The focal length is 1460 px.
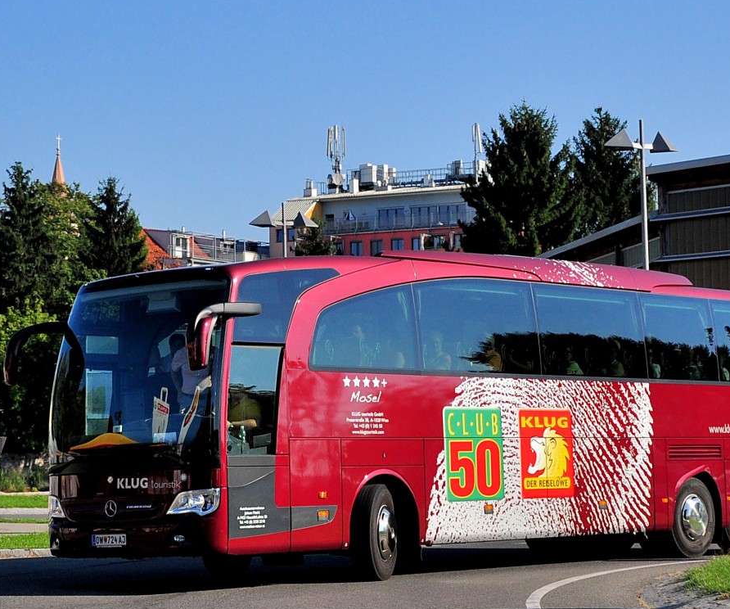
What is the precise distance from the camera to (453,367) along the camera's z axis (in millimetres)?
17450

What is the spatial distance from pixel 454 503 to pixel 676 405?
4796mm

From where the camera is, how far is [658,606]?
513 inches

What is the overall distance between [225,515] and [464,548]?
34.0ft

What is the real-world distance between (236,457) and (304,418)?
101cm

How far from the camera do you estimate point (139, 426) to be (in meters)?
15.0

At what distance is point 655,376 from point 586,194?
55606 millimetres

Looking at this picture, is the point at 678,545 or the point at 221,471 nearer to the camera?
the point at 221,471

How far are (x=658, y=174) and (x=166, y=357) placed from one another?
2676 centimetres

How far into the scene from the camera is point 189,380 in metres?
14.9

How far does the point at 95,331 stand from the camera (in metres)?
15.8

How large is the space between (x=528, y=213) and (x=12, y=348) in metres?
58.7

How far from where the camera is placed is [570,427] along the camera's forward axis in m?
19.0

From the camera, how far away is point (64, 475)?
51.3ft

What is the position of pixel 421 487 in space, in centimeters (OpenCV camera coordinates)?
(65, 211, 1688)

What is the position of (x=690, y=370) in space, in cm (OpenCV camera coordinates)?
(467, 95, 2086)

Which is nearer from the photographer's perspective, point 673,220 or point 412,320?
point 412,320

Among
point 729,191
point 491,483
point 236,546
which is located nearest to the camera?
point 236,546

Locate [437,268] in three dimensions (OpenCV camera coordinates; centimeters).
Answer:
(87, -43, 1753)

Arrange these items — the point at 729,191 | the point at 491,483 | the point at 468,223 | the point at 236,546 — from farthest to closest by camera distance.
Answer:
the point at 468,223 > the point at 729,191 > the point at 491,483 > the point at 236,546

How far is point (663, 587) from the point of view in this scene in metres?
14.5

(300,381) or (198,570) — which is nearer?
(300,381)

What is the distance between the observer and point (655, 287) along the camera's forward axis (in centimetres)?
2084
